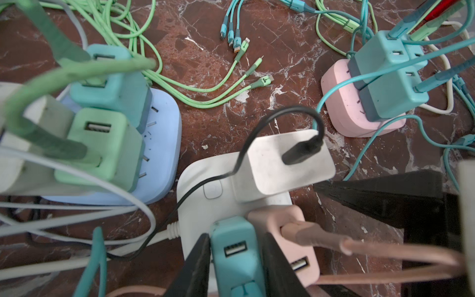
<question>Distance the end effector must still advance to draw level with the teal plug at pixel [124, 96]?</question>
<answer>4.6 cm</answer>
<question>Please give the horizontal and the vertical move that line up the jaws with the teal plug at pixel [124, 96].</question>
<answer>left by 6.9 cm, up by 6.8 cm</answer>
